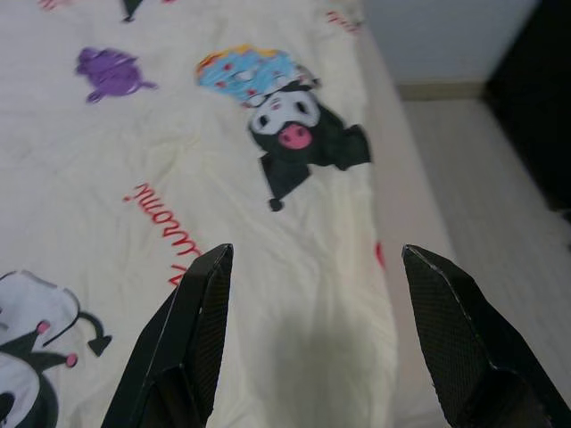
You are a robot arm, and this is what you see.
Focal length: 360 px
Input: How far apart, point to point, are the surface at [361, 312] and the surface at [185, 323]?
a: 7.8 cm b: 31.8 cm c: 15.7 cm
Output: b: 31.8 cm
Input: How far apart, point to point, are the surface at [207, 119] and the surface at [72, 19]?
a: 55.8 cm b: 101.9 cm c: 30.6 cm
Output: c: 30.6 cm
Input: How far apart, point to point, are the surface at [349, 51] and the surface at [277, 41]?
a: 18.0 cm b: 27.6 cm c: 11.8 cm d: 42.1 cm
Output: c: 11.8 cm
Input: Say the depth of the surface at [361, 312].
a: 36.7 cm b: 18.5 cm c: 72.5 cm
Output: a: 36.7 cm
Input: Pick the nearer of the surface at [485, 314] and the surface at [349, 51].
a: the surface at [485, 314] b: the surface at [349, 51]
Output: a: the surface at [485, 314]
